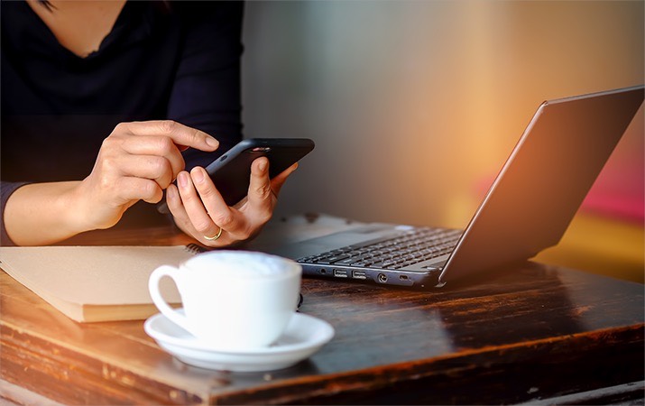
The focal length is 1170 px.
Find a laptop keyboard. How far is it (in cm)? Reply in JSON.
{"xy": [392, 249], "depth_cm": 117.7}
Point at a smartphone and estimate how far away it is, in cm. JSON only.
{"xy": [242, 160], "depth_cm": 112.4}
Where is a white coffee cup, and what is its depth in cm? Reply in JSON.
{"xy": [233, 298], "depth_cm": 81.3}
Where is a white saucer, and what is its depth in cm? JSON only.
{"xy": [243, 360], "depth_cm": 82.3}
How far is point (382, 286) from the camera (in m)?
1.083
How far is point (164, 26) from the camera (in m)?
1.586
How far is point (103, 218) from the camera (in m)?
1.153
